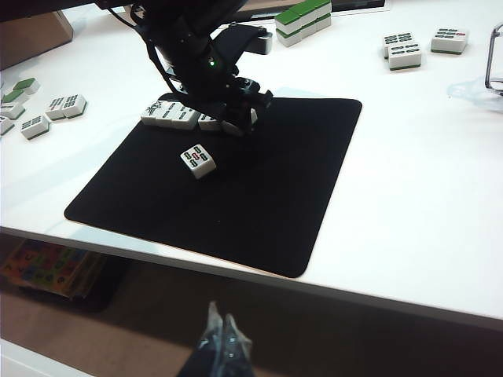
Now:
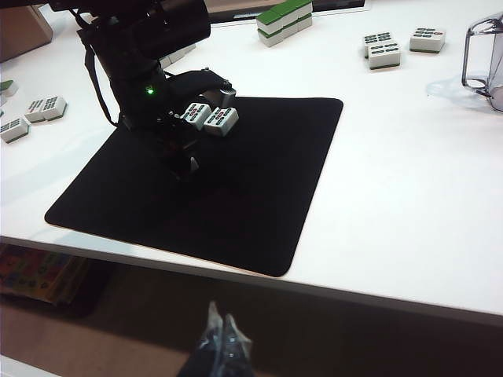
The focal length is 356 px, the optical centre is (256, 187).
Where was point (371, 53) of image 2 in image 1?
[391, 54]
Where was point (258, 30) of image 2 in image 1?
[277, 30]
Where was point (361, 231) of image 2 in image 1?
[379, 233]
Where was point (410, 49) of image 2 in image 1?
[431, 49]
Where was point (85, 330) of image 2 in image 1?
[99, 324]
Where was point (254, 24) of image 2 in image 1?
[272, 24]
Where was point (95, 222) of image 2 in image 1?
[114, 219]
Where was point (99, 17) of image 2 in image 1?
moved
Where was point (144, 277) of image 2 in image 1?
[158, 274]
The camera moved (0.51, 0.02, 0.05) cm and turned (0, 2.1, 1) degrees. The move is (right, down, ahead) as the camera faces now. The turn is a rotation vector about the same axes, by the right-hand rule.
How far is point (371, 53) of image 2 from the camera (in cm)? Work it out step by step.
Match in image 1: (391, 54)
Lens distortion: small
Corrected for the turn = (391, 54) rotated by (0, -2.1, -1) degrees = (374, 54)
Shift in x = 374 − 371 = 3 px, too small to triangulate
Estimated depth ≈ 54.0 cm
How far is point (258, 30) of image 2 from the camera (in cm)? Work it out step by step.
Match in image 1: (277, 30)
Lens distortion: small
Corrected for the turn = (277, 30) rotated by (0, -2.1, -1) degrees = (261, 30)
Shift in x = 261 − 258 = 3 px, too small to triangulate
Estimated depth ≈ 67.5 cm
